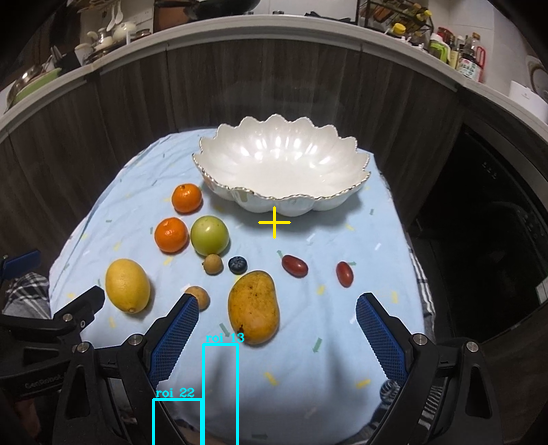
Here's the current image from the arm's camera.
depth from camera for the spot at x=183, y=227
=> 25.1 cm.
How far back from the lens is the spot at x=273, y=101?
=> 55.9 cm.
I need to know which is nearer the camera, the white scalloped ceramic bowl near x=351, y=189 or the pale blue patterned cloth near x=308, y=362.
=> The pale blue patterned cloth.
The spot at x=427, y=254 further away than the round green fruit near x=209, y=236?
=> Yep.
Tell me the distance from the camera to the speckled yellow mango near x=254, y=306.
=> 18.2 cm.
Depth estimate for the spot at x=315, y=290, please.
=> 23.0 cm.
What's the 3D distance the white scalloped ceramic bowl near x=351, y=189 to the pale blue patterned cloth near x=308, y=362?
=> 20.1 cm.
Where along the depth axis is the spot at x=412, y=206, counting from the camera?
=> 77.1 cm.
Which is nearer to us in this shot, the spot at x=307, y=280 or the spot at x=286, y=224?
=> The spot at x=307, y=280.
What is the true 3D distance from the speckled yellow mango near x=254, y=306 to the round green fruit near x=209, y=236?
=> 9.9 cm.
